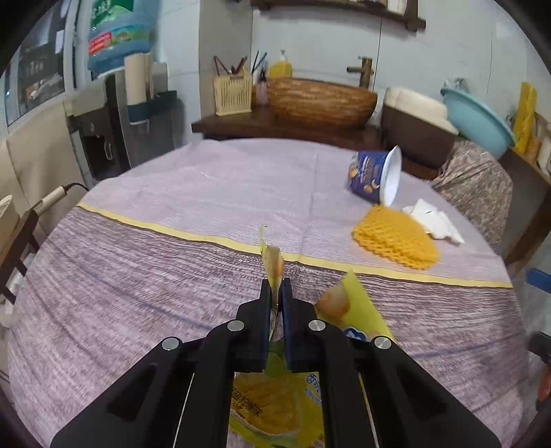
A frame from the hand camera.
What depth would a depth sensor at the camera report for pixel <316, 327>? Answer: roughly 0.077m
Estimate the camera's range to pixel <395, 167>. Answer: roughly 0.286m
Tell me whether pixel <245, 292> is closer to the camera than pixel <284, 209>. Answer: yes
